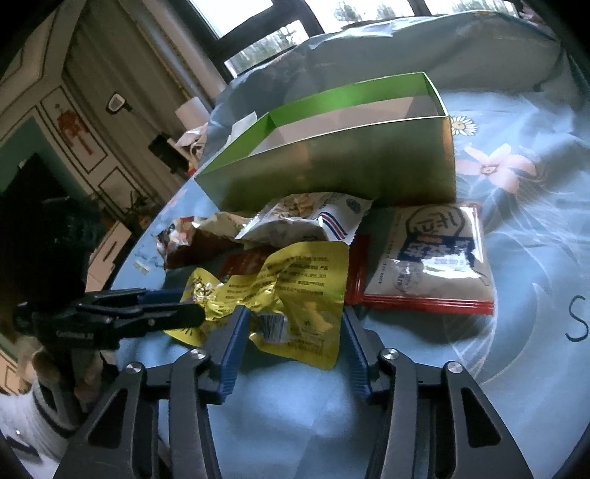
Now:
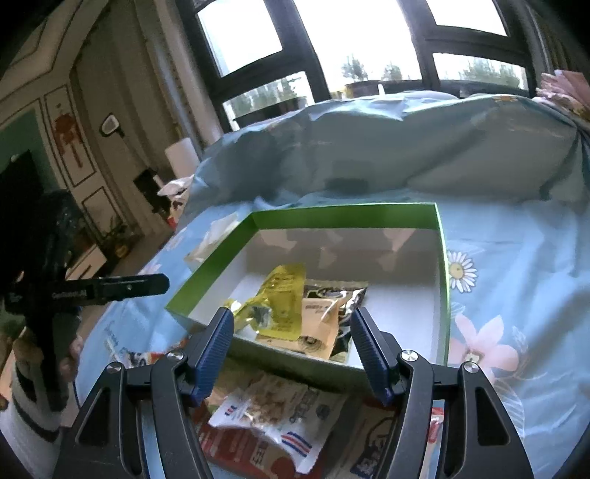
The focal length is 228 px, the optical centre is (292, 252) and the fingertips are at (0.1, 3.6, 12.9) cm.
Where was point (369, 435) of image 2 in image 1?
[408, 223]
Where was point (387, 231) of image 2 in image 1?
[390, 105]
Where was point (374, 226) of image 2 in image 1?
[375, 100]
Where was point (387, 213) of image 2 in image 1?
[385, 86]
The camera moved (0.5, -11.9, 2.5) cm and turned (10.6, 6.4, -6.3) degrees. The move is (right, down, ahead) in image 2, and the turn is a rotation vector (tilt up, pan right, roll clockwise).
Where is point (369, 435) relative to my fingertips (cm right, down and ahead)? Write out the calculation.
In image 1: (408, 223)
Lens distortion: too large to triangulate
Estimated depth ~ 12.0 cm
Right of the camera ~ 5.6 cm
Down from the camera ~ 13.5 cm
From the fingertips = (right, down, depth) - fingertips = (5.6, 13.5, 12.0) - (0.1, 3.6, 12.9) = (5.5, 9.9, -0.9) cm
Between the fingers? no
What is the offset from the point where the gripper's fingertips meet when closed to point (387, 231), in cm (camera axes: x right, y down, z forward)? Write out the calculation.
In image 1: (390, 105)
Lens distortion: too large to triangulate
Estimated depth ~ 27.2 cm
Right of the camera ~ 12.0 cm
Down from the camera ~ -2.6 cm
From the fingertips = (right, down, depth) - fingertips = (12.0, -2.6, 27.2) - (0.1, 3.6, 12.9) = (11.9, -6.2, 14.3) cm
Between the fingers? no
